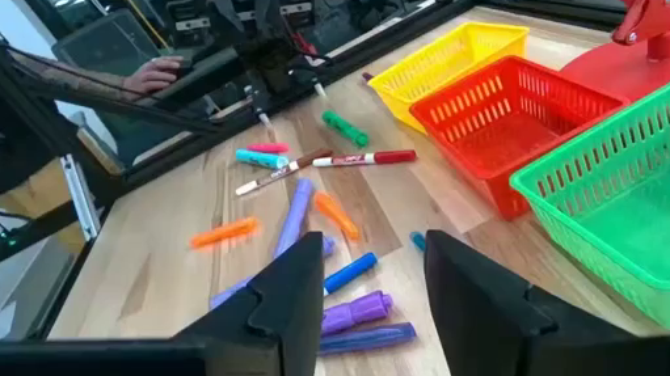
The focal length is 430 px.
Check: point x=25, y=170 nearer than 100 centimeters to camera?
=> yes
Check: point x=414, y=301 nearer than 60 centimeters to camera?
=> yes
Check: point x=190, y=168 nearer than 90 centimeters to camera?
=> yes
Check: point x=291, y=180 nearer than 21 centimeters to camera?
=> no
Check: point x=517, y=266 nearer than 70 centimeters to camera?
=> yes
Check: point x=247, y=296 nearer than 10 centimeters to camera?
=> yes
